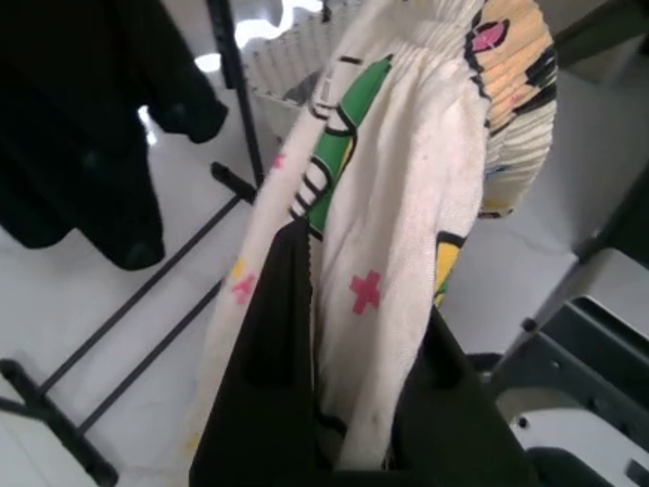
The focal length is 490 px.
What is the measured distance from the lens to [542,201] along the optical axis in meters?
1.320

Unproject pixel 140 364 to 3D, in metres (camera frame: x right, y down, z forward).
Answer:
(-0.435, 0.285, 1.104)

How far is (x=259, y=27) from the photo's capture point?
1689 millimetres

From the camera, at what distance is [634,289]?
36.0 centimetres

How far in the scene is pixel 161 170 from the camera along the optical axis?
1355 mm

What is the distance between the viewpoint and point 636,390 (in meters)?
0.352

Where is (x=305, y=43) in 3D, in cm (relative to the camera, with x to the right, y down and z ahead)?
(-4.2, -41.8, 101.8)

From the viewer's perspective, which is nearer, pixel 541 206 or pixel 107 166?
pixel 107 166

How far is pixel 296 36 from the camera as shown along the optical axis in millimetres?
992

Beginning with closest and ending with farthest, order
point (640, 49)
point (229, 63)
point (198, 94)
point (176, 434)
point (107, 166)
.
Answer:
point (198, 94)
point (107, 166)
point (229, 63)
point (176, 434)
point (640, 49)

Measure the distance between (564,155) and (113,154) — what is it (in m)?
1.218

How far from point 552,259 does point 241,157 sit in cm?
86.6

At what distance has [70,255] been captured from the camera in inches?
48.59

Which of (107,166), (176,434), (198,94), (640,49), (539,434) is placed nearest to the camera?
(539,434)

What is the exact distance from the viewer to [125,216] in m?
0.772

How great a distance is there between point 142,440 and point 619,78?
1673 millimetres

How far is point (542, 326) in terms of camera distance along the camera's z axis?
0.373 meters

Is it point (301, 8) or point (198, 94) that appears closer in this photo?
point (198, 94)

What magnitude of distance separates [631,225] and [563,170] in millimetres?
1086

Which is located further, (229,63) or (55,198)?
(229,63)

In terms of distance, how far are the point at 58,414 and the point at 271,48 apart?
917mm

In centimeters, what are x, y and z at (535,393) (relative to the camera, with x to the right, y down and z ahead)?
(14.7, 10.6, 34.9)

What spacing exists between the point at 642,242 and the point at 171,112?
470mm
